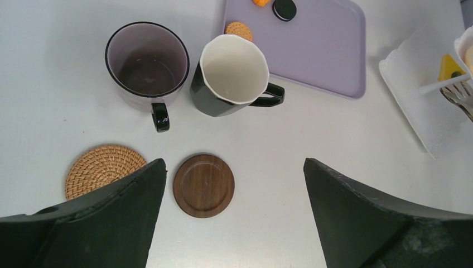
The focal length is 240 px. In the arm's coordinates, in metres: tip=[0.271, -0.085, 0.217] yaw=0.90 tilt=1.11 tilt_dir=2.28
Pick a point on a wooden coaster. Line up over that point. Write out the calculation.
Wooden coaster: pixel (204, 181)
Spot straight below the gripper: (186, 174)
Offset right in the picture ≈ 0.026 m
Offset up in the picture ≈ -0.010 m
Picture right, in the arm's axes = (cos(yaw), sin(yaw)) = (cos(0.90), sin(0.90)) = (0.622, 0.783)
Picture up, in the arm's axes = (-sin(yaw), cos(yaw)) = (-0.783, 0.622)
Move = offset right × picture right + offset up × picture up = 0.026 × (0.622, 0.783) + (-0.010) × (-0.783, 0.622) = (0.024, 0.014) m
Goal = tip + move = (0.271, -0.085) + (0.024, 0.014) = (0.295, -0.071) m
Length of the move = √(0.024² + 0.014²) = 0.028 m
Already lined up (within 0.02 m)? 0.028 ≥ 0.02, so no
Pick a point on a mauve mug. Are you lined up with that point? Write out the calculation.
Mauve mug: pixel (146, 55)
Spot straight below the gripper: (186, 174)
Offset right in the picture ≈ -0.062 m
Offset up in the picture ≈ 0.159 m
Picture right, in the arm's axes = (cos(yaw), sin(yaw)) = (cos(0.90), sin(0.90)) = (0.622, 0.783)
Picture up, in the arm's axes = (-sin(yaw), cos(yaw)) = (-0.783, 0.622)
Move = offset right × picture right + offset up × picture up = -0.062 × (0.622, 0.783) + 0.159 × (-0.783, 0.622) = (-0.163, 0.050) m
Goal = tip + move = (0.271, -0.085) + (-0.163, 0.050) = (0.108, -0.035) m
Length of the move = √((-0.163)² + 0.050²) = 0.170 m
Lined up (within 0.02 m)? 0.170 ≥ 0.02, so no
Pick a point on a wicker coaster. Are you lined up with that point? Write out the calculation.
Wicker coaster: pixel (109, 162)
Spot straight below the gripper: (186, 174)
Offset right in the picture ≈ -0.099 m
Offset up in the picture ≈ 0.014 m
Picture right, in the arm's axes = (cos(yaw), sin(yaw)) = (cos(0.90), sin(0.90)) = (0.622, 0.783)
Picture up, in the arm's axes = (-sin(yaw), cos(yaw)) = (-0.783, 0.622)
Move = offset right × picture right + offset up × picture up = -0.099 × (0.622, 0.783) + 0.014 × (-0.783, 0.622) = (-0.073, -0.069) m
Goal = tip + move = (0.271, -0.085) + (-0.073, -0.069) = (0.198, -0.154) m
Length of the move = √((-0.073)² + (-0.069)²) = 0.100 m
Lined up (within 0.02 m)? 0.100 ≥ 0.02, so no
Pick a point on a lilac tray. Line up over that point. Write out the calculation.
Lilac tray: pixel (312, 47)
Spot straight below the gripper: (186, 174)
Offset right in the picture ≈ 0.231 m
Offset up in the picture ≈ 0.242 m
Picture right, in the arm's axes = (cos(yaw), sin(yaw)) = (cos(0.90), sin(0.90)) = (0.622, 0.783)
Picture up, in the arm's axes = (-sin(yaw), cos(yaw)) = (-0.783, 0.622)
Move = offset right × picture right + offset up × picture up = 0.231 × (0.622, 0.783) + 0.242 × (-0.783, 0.622) = (-0.046, 0.331) m
Goal = tip + move = (0.271, -0.085) + (-0.046, 0.331) = (0.225, 0.246) m
Length of the move = √((-0.046)² + 0.331²) = 0.334 m
Already lined up (within 0.02 m)? 0.334 ≥ 0.02, so no
